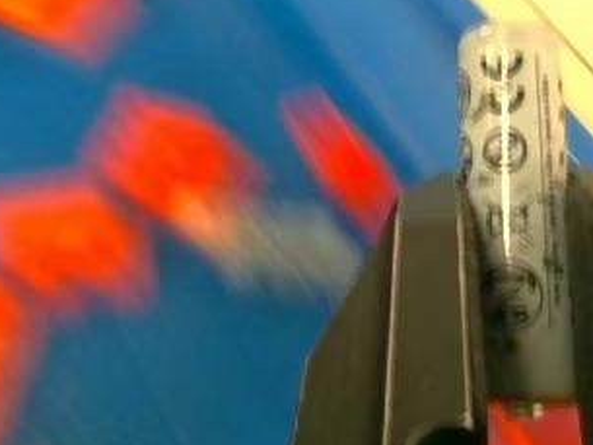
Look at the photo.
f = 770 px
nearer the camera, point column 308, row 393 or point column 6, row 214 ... Point column 308, row 393.
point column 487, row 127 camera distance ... 9.3 centimetres.
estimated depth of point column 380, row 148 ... 22.5 centimetres.
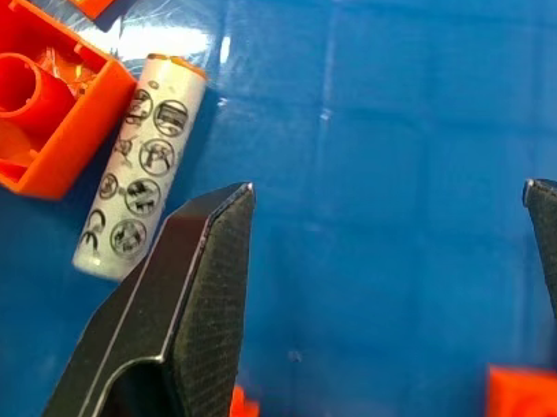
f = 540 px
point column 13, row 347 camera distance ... 12.2 centimetres.
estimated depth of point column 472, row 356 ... 12.3 centimetres.
